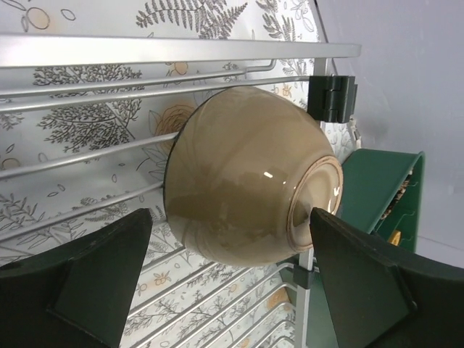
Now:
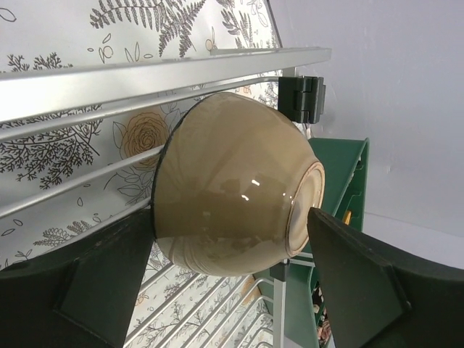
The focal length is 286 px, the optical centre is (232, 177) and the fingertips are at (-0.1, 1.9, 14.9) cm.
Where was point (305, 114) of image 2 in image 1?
[333, 114]
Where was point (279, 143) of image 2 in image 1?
[291, 135]
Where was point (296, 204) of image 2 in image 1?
[299, 196]
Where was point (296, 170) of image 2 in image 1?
[303, 161]
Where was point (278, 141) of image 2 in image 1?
[291, 133]
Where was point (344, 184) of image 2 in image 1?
[388, 198]
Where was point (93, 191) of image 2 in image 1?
[127, 170]
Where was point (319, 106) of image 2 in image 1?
[349, 106]
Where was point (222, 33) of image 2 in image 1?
[262, 36]
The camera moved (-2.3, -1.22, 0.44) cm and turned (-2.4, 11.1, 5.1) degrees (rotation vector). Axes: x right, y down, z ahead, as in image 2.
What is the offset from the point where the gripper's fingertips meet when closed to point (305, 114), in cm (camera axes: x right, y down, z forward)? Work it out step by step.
Same point in image 1: (333, 114)
Lens distortion: small
Without the rotation = (333, 114) rotated by (2.4, -11.1, -5.1) degrees = (269, 98)
Parallax in x = 269 - 305 = -36 px
Pixels from centre = 269 - 232 = 37 px
Depth = (focal length * move right - pixels from centre * move ahead) / parallax = (286 * (-2.3) - 37 * 0.44) / (-36) = (-657.8 - 16.28) / (-36) = -674.08 / (-36) = 18.7 cm
Right of the camera = (x - centre x) * depth / focal length = (305 - 232) * 18.7 / 286 = 4.8 cm
Down from the camera = (y - centre y) * depth / focal length = (114 - 177) * 18.7 / 286 = -4.1 cm
From the fingertips = (right, down, depth) - fingertips = (4.8, -4.1, 18.7) - (-0.1, 1.9, 14.9) = (4.9, -6.0, 3.8) cm
If I closed now, would that point be between the fingertips? no
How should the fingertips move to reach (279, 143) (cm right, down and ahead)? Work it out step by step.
Same point in image 1: (291, 135)
Lens distortion: small
Without the rotation = (291, 135) rotated by (2.4, -11.1, -5.1) degrees = (231, 121)
Parallax in x = 231 - 279 = -48 px
Pixels from centre = 231 - 232 = -1 px
Depth = (focal length * move right - pixels from centre * move ahead) / parallax = (286 * (-2.3) - (-1) * 0.44) / (-48) = (-657.8 - (-0.44)) / (-48) = -657.36 / (-48) = 13.7 cm
Right of the camera = (x - centre x) * depth / focal length = (279 - 232) * 13.7 / 286 = 2.3 cm
Down from the camera = (y - centre y) * depth / focal length = (143 - 177) * 13.7 / 286 = -1.6 cm
From the fingertips = (right, down, depth) - fingertips = (2.3, -1.6, 13.7) - (-0.1, 1.9, 14.9) = (2.4, -3.5, -1.2) cm
If I closed now, would that point be between the fingertips? no
